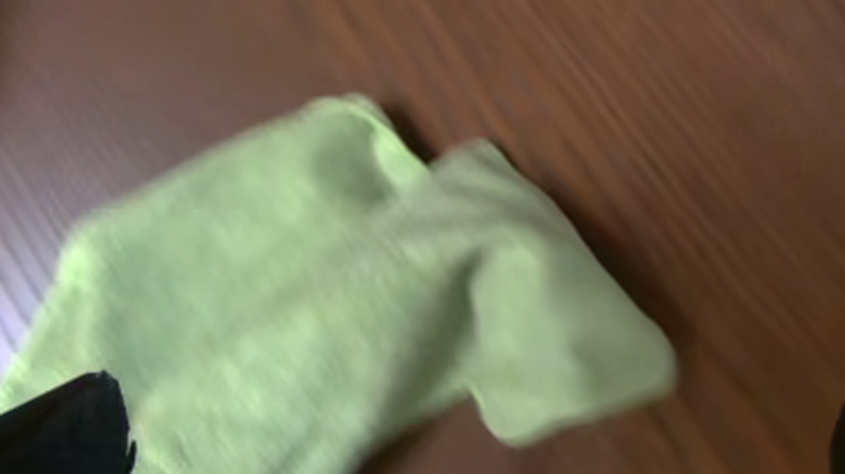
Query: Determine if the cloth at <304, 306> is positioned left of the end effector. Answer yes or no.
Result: yes
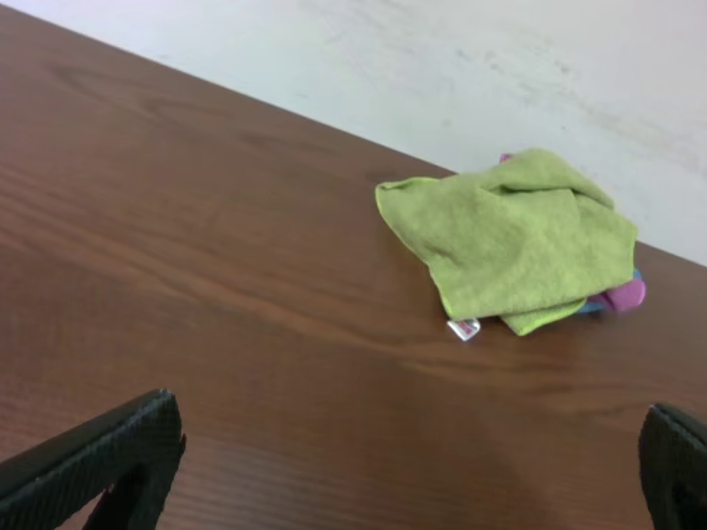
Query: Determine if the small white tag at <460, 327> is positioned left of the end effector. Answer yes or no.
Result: no
